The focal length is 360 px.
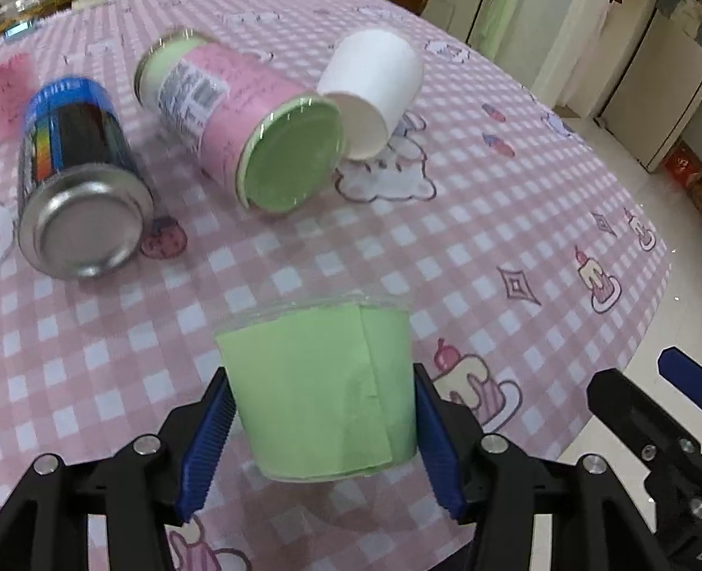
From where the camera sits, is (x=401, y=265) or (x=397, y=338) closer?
(x=397, y=338)

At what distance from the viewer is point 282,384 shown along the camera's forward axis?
85mm

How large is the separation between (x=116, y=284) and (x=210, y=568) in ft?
0.436

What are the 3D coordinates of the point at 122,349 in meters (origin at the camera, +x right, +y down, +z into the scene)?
(-0.098, 0.028, 0.132)

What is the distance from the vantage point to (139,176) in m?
0.126

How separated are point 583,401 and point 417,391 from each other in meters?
0.137

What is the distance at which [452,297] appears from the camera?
0.605 ft

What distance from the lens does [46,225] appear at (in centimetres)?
10.0

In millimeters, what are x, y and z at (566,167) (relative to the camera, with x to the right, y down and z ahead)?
(217, -115, 301)

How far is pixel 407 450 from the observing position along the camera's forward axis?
0.291ft

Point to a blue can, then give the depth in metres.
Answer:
[77,182], 0.102 metres

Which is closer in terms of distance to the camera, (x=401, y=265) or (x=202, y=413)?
(x=202, y=413)

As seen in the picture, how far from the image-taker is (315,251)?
0.595ft

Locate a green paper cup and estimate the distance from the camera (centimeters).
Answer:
(324,388), 8.3 centimeters

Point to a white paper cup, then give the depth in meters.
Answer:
(374,94), 0.186 meters

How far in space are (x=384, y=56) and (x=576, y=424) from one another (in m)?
0.246

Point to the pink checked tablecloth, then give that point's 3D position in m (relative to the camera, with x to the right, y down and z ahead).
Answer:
(492, 218), at (0.095, -0.044, 0.227)

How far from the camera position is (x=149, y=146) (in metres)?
0.201

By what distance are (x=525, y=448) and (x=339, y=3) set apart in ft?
2.067

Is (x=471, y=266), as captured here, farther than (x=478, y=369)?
Yes

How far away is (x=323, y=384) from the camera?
0.084m
